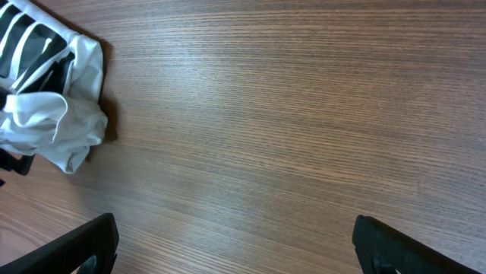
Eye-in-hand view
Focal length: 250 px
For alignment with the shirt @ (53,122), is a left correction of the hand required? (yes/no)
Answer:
yes
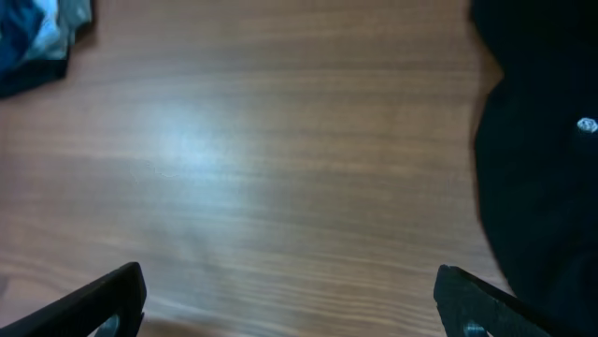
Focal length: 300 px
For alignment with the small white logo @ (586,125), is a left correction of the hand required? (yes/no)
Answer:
no
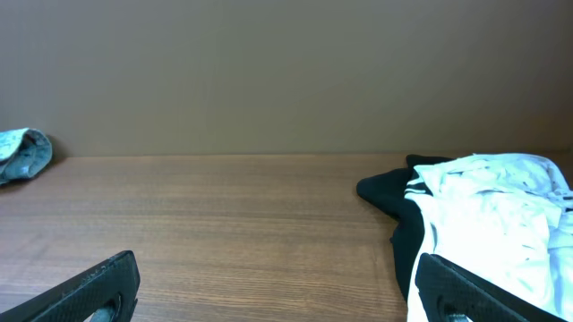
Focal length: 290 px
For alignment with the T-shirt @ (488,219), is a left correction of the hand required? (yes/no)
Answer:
no
